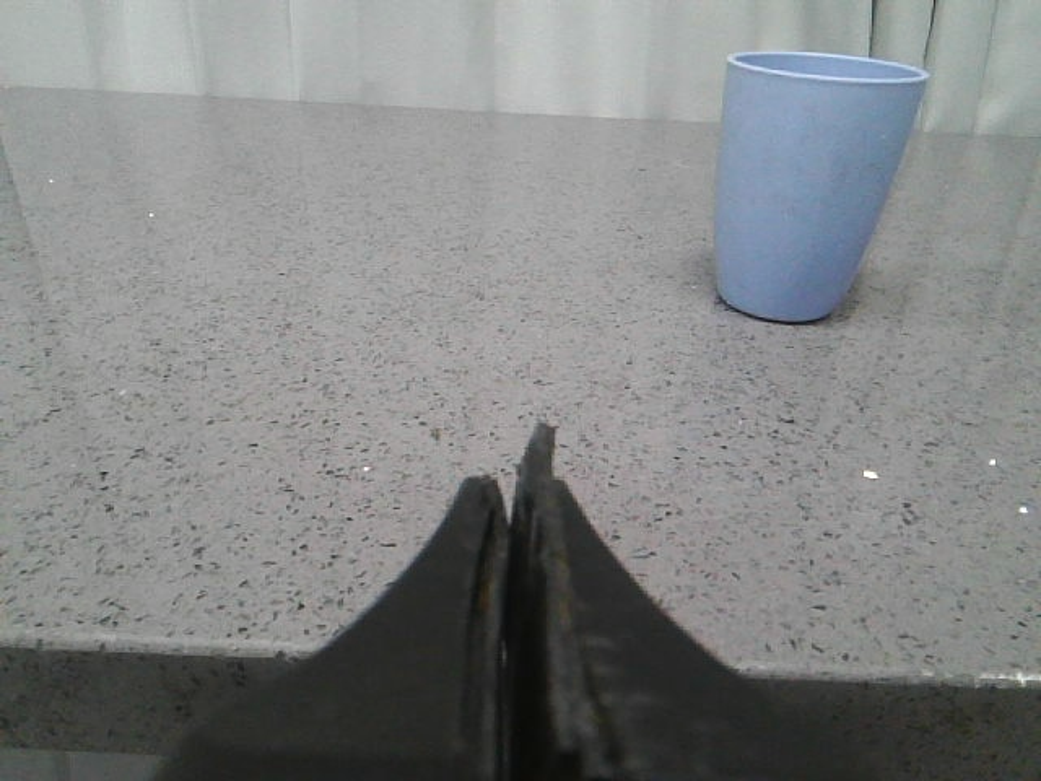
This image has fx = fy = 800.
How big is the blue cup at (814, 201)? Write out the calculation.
Physical size ≈ 12.0 cm
Opposite edges: (803, 321), (829, 54)
Size in pixels = √((829 - 803)² + (321 - 54)²) = 268 px
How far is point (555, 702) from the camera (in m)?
0.071
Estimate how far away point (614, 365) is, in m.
0.316
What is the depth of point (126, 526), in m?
0.220
